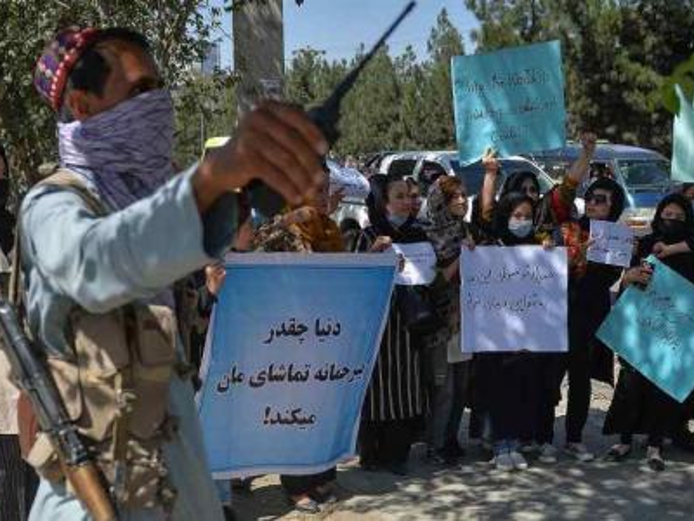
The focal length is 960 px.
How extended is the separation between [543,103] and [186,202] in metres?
4.38

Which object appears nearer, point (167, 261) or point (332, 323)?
point (167, 261)

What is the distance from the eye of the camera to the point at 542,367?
219 inches

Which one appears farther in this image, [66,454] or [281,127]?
[66,454]

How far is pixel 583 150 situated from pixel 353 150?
39.2m

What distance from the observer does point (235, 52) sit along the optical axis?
5.70m

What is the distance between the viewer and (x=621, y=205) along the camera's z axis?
5699 millimetres

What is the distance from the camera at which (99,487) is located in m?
1.82

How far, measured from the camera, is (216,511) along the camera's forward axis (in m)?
2.08

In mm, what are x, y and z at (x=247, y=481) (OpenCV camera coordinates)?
(-531, 1183, 5158)

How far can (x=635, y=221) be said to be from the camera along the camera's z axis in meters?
13.8

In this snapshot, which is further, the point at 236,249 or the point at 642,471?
the point at 642,471

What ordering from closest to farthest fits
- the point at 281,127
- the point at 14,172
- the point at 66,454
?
the point at 281,127, the point at 66,454, the point at 14,172

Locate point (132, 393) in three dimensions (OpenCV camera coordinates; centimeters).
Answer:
(-40, 25, 182)

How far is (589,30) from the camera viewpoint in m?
23.2

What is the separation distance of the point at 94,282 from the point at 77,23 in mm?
4530

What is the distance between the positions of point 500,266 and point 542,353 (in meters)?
0.60

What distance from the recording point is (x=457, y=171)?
15.6 meters

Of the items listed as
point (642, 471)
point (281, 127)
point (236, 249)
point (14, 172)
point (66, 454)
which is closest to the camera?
point (281, 127)

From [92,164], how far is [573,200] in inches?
170

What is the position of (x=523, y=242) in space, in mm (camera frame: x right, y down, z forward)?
(1018, -105, 5474)

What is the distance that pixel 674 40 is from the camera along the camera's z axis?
2303cm

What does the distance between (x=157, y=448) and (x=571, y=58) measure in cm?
2312
